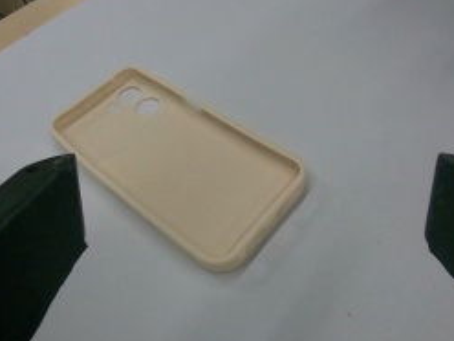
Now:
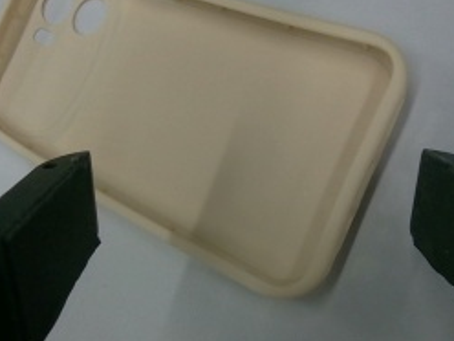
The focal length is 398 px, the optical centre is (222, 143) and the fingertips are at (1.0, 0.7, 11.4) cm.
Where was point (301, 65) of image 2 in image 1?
[256, 162]
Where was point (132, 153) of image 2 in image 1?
[147, 178]
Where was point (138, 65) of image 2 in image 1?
[167, 138]
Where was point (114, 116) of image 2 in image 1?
[143, 159]
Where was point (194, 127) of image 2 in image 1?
[188, 176]
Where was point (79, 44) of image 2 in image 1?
[135, 119]
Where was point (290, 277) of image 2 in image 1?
[216, 258]
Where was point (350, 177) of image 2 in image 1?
[265, 219]
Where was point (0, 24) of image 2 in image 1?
[92, 92]
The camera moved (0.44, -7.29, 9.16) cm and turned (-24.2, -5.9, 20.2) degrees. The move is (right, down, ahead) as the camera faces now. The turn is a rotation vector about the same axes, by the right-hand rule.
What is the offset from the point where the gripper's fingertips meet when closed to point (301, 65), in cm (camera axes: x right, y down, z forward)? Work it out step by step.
Match in image 1: (256, 162)
Lens distortion: small
Without the rotation = (256, 162) rotated by (24.2, 5.9, -20.2) degrees = (275, -34)
Disparity in y = -34 − 65 = -99 px
Pixels from centre = -34 − 143 = -177 px
Depth = (focal length × move down − pixels from centre × move ahead) ÷ disparity = (398 × (-7.29) − (-177) × 9.16) ÷ (-99) = (-2901.42 − (-1621.32)) ÷ (-99) = -1280.1 ÷ (-99) = 12.9 cm
Right of the camera = (x − centre x) × depth ÷ focal length = (301 − 222) × 12.9 ÷ 398 = 2.6 cm
Down from the camera = (y − centre y) × depth ÷ focal length = (65 − 143) × 12.9 ÷ 398 = -2.5 cm
From the fingertips = (right, down, depth) − fingertips = (2.6, -2.5, 12.9) − (1.0, 0.7, 11.4) = (1.6, -3.2, 1.5) cm
Between the fingers? no
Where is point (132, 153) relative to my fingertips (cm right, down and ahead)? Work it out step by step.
Match in image 1: (147, 178)
Lens distortion: small
Without the rotation = (147, 178) rotated by (24.2, 5.9, -20.2) degrees = (173, 27)
Disparity in y = 27 − 153 = -126 px
Pixels from centre = 27 − 143 = -116 px
Depth = (focal length × move down − pixels from centre × move ahead) ÷ disparity = (398 × (-7.29) − (-116) × 9.16) ÷ (-126) = (-2901.42 − (-1062.56)) ÷ (-126) = -1838.86 ÷ (-126) = 14.6 cm
Right of the camera = (x − centre x) × depth ÷ focal length = (132 − 222) × 14.6 ÷ 398 = -3.3 cm
Down from the camera = (y − centre y) × depth ÷ focal length = (153 − 143) × 14.6 ÷ 398 = 0.4 cm
From the fingertips = (right, down, depth) − fingertips = (-3.3, 0.4, 14.6) − (1.0, 0.7, 11.4) = (-4.3, -0.3, 3.2) cm
Between the fingers? no
